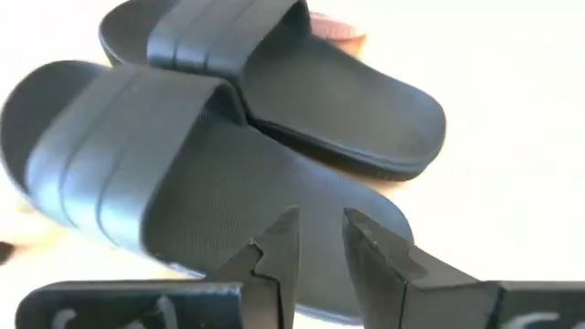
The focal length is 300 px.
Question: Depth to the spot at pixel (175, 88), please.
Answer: 14.2 cm

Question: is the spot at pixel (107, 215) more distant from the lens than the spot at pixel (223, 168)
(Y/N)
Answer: N

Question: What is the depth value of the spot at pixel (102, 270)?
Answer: 15.2 cm

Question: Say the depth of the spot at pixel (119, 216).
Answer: 11.9 cm

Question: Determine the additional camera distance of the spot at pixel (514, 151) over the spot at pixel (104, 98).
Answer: 8.7 cm

